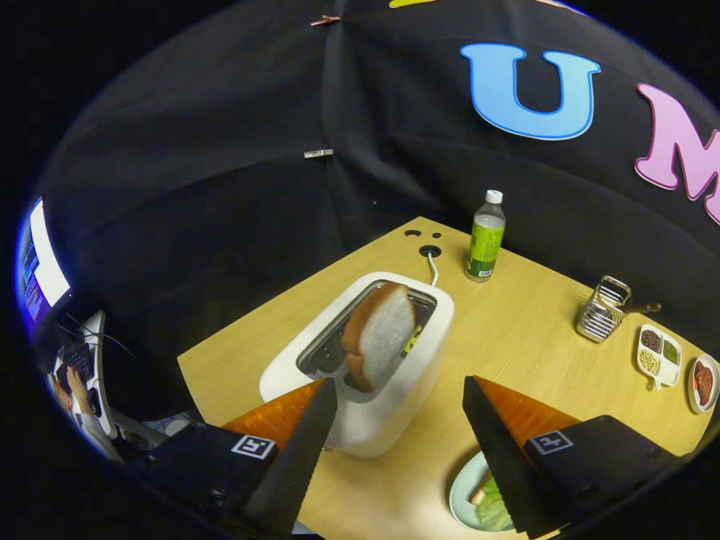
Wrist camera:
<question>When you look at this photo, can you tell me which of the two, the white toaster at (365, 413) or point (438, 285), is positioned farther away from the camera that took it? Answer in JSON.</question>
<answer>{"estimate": "point (438, 285)"}</answer>
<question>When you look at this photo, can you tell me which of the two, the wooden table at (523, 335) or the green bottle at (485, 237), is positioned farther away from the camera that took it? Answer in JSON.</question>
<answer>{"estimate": "green bottle"}</answer>
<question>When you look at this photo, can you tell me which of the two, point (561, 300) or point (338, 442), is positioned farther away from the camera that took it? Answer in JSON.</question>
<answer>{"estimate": "point (561, 300)"}</answer>
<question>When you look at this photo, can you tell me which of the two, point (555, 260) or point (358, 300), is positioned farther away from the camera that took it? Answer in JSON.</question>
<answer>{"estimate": "point (555, 260)"}</answer>
